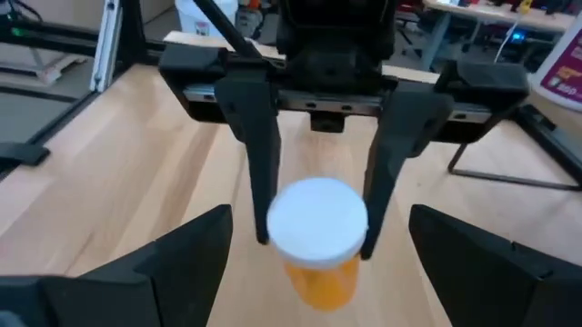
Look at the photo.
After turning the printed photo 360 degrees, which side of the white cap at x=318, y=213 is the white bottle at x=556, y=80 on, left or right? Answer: right
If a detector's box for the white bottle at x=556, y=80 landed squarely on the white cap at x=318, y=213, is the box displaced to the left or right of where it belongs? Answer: left
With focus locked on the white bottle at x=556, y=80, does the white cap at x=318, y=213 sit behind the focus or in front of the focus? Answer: in front of the focus
